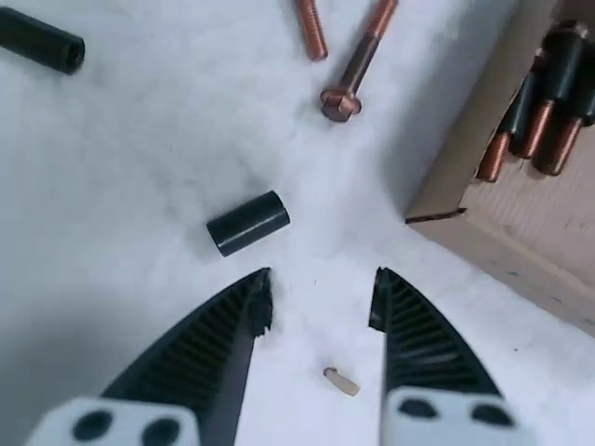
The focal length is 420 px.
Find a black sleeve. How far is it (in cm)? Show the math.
Position in the image: (248, 224)
Edge pixels: (214, 240), (282, 205)
Apparent size = √((282 − 214)² + (240 − 205)²) = 76 px
True size ≈ 3.3 cm
Distance = focal length × true size ÷ apparent size = 420 × 3.3 ÷ 76 = 18.2 cm
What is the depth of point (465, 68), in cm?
21.8
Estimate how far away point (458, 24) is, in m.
0.220
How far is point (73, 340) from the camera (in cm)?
18.3
